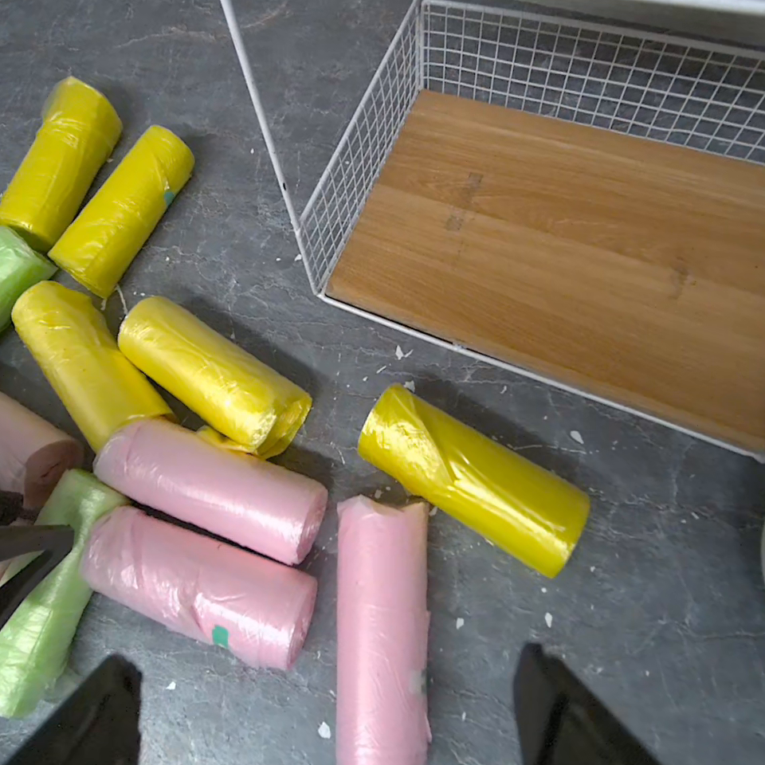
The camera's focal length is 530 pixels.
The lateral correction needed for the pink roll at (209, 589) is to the left.
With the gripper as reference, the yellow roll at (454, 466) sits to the right.
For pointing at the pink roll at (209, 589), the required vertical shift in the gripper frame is down.
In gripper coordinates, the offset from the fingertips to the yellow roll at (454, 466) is 63 mm to the right, 90 mm down and 185 mm forward.
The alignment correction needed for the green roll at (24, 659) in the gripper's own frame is 182 mm to the left and 186 mm down.
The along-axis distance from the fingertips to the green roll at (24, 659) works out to 142 mm.
